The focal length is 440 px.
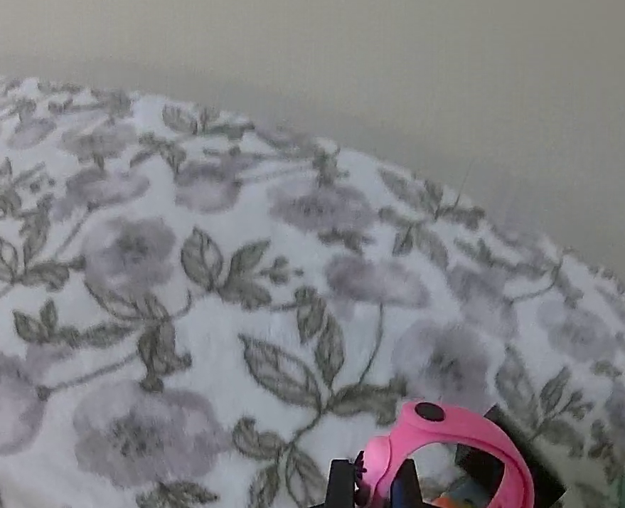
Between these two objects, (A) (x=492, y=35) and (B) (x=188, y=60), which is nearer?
(A) (x=492, y=35)

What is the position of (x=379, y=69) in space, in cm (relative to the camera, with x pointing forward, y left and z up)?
(35.7, -5.2, 16.4)

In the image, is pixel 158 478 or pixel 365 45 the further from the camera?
pixel 365 45

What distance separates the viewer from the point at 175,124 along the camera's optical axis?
0.376 m

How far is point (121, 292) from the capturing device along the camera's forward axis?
0.241 m

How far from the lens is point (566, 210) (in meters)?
0.356

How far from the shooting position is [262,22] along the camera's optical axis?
36.4 cm

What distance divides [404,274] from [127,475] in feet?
0.682

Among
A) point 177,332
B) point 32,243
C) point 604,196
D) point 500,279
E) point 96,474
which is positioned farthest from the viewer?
point 604,196

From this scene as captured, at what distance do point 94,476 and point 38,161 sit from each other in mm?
277

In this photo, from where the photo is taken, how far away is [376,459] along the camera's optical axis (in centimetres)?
10.3

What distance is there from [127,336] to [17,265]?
0.348 ft

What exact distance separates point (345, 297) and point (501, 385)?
110 millimetres

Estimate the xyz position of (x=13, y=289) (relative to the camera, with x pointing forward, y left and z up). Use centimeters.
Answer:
(23.0, 18.9, -0.9)

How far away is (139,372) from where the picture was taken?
20.8 centimetres

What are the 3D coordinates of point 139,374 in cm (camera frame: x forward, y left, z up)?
(20.7, 9.0, -5.7)

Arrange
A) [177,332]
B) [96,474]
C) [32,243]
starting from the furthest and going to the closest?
1. [32,243]
2. [177,332]
3. [96,474]

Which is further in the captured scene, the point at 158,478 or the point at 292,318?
the point at 292,318

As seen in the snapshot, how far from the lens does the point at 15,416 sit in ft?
0.581

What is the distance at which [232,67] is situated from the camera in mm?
397

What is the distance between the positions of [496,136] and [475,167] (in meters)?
0.035

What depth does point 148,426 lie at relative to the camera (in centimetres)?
18.9

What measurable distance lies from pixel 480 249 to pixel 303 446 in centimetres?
21.0
